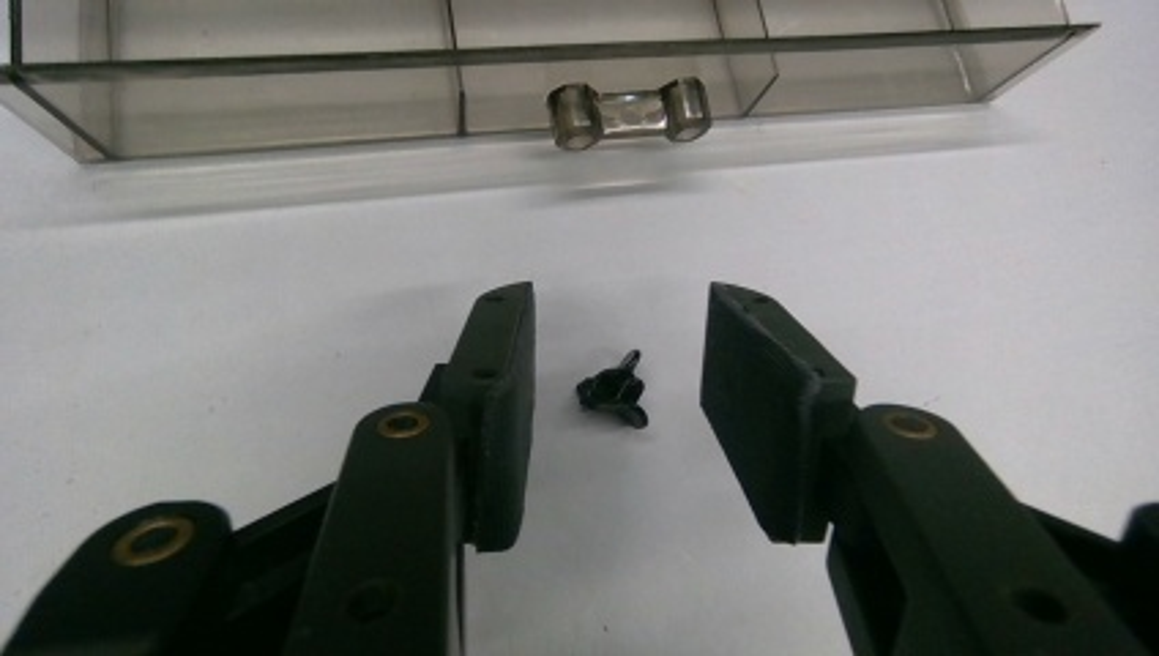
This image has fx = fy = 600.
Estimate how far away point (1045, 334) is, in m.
0.151
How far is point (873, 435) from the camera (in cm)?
6.8
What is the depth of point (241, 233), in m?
0.125
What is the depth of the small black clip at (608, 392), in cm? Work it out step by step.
Actual size ≈ 1.4 cm
Opposite edges: (577, 395), (642, 389)
Size in pixels = √((642 − 577)² + (395 − 389)²) = 65 px
Distance from the camera = focal length × actual size ÷ size in pixels = 600 × 1.4 ÷ 65 = 12.9 cm
